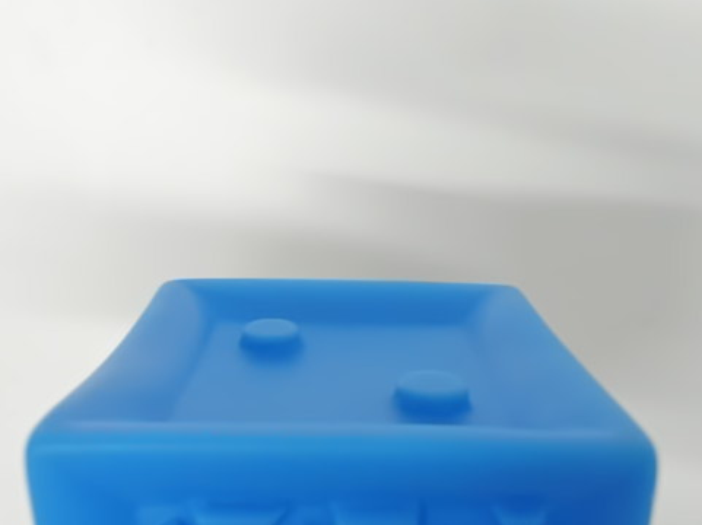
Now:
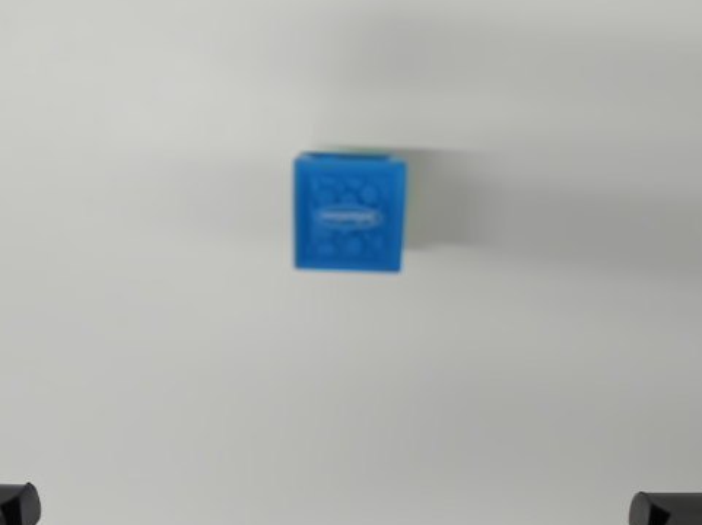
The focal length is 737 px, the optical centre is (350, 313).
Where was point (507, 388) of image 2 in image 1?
out of view
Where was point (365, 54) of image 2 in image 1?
[322, 200]
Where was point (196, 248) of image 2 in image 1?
out of view
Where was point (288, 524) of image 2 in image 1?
out of view
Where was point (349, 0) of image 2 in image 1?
[298, 100]
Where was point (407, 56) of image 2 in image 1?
[400, 210]
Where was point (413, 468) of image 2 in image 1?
out of view
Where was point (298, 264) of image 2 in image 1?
out of view
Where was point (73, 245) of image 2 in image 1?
out of view
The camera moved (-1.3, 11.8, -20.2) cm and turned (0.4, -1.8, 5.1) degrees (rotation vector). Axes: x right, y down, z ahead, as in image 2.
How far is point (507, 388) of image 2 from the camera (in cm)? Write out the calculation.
In image 1: out of view, so can't triangulate
Depth by eye: about 49.0 cm
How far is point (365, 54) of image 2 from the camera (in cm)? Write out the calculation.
In image 1: (322, 200)
Lens distortion: small
Without the rotation = (322, 200) rotated by (-0.4, 1.8, -5.1) degrees = (335, 207)
Parallax in y = 207 - 54 = 153 px
Pixels from centre = 207 - 313 = -106 px
Depth = (focal length * move down - pixels from centre * move ahead) / parallax = (737 * 11.8 - (-106) * (-20.2)) / 153 = (8696.6 - 2141.2) / 153 = 6555.4 / 153 = 42.8 cm
